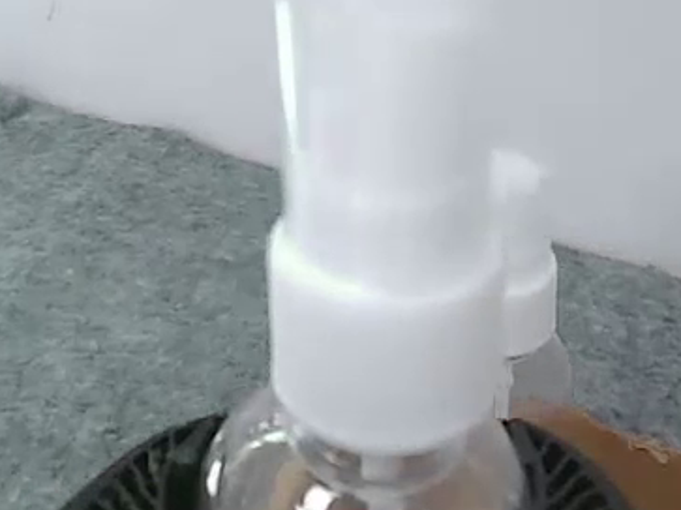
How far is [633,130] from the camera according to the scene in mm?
360

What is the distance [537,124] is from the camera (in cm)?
37.8

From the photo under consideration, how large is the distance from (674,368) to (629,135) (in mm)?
101

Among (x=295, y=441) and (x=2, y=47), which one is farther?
(x=2, y=47)

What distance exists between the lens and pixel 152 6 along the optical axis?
0.39m

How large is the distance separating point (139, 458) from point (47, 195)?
31.4 centimetres

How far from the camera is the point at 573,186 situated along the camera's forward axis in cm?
39.1

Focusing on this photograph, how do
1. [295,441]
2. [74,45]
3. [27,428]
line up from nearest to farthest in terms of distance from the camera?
[295,441], [27,428], [74,45]

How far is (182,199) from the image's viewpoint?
1.295 feet

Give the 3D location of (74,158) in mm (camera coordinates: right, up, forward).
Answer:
(-133, 48, 420)

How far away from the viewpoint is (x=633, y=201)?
38.3cm

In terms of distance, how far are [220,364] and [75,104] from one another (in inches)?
8.02

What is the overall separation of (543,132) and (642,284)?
0.08 meters

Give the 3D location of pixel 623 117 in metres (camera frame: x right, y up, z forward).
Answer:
(0.118, 0.057, 0.358)

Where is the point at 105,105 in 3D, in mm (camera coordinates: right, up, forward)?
(-124, 79, 448)

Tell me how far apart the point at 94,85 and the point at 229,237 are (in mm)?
129

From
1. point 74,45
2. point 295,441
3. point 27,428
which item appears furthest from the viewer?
point 74,45

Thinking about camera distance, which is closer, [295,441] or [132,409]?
[295,441]

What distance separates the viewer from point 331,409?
0.09 meters

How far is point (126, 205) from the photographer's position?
0.39 meters

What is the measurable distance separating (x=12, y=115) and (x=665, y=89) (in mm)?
319

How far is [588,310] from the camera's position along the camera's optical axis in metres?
0.35

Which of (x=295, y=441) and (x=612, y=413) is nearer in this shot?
(x=295, y=441)
